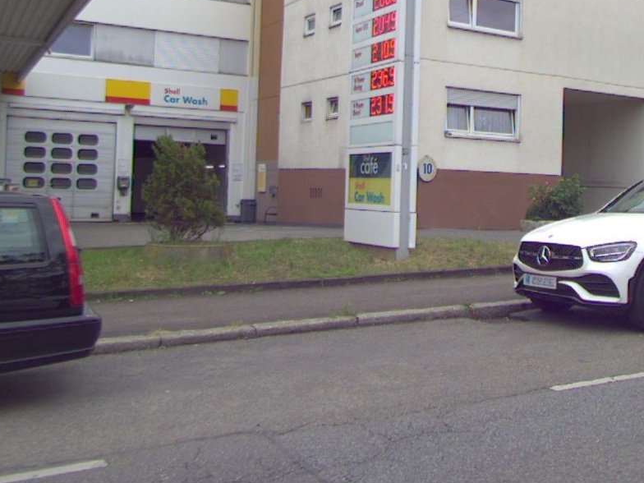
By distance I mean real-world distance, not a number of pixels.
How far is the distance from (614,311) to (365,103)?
18.0 ft

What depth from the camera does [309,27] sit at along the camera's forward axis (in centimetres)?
2535

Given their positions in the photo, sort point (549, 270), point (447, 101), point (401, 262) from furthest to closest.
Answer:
point (447, 101) → point (401, 262) → point (549, 270)

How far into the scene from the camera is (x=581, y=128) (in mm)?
25961

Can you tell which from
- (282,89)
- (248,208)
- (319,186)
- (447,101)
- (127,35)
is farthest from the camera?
(248,208)

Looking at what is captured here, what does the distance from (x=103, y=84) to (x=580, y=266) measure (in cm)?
2463

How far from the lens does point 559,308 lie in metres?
9.00

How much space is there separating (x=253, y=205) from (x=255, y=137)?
2.56 meters

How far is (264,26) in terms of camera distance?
3094 cm

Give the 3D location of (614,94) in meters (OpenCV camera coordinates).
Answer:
(9.11, -4.38, 24.16)

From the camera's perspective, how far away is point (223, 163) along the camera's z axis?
31582 mm

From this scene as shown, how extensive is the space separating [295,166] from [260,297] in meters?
16.9

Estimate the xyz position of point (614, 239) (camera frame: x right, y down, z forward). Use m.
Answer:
(2.95, -0.01, 7.91)

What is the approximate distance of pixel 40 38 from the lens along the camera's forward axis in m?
20.1

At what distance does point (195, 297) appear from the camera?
9.54m

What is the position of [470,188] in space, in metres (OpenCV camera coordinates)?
(3.89, -1.33, 20.84)

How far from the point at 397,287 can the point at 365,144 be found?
3115 mm

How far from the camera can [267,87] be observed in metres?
30.6

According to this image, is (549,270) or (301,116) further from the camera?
(301,116)

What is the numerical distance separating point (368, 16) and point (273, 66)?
18.1m

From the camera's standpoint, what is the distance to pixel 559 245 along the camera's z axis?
834cm

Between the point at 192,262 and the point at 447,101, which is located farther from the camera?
the point at 447,101

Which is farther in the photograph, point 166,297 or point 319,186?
point 319,186
